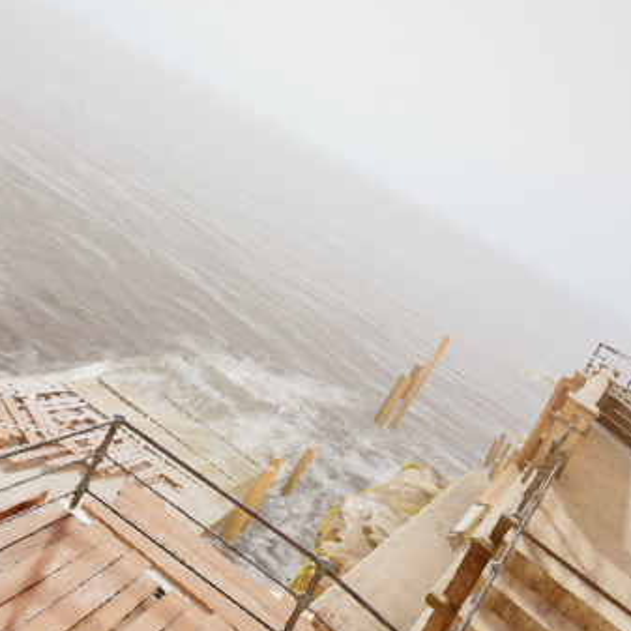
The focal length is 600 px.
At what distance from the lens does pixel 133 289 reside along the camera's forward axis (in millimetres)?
32300

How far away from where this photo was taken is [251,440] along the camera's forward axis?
2237 cm

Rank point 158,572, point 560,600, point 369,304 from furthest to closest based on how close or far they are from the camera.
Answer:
point 369,304
point 560,600
point 158,572

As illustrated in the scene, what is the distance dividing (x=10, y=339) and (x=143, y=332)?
248 inches

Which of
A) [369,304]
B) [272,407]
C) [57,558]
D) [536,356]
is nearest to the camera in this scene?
[57,558]

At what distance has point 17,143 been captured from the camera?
47.5 m

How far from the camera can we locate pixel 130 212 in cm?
4508

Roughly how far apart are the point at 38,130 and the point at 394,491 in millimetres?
49013

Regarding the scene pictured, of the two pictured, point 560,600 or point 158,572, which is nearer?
point 158,572

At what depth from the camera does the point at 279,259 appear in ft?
181

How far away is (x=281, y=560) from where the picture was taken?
18801 millimetres

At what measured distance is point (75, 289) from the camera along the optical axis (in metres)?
29.0

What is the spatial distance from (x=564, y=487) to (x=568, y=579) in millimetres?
2647

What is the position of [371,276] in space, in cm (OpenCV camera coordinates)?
(699, -496, 7110)

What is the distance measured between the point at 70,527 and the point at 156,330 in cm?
2374

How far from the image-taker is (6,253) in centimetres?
2898

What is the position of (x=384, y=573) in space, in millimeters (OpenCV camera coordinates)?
(1592, 5319, 13608)

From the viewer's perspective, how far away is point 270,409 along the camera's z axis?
2562 centimetres

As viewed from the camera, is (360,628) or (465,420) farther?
(465,420)

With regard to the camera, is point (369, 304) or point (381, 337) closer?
point (381, 337)

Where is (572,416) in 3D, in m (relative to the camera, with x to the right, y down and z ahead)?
(3.92, 1.51, 8.97)

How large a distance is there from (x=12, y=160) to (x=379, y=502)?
36.1 m

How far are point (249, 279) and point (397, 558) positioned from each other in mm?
31635
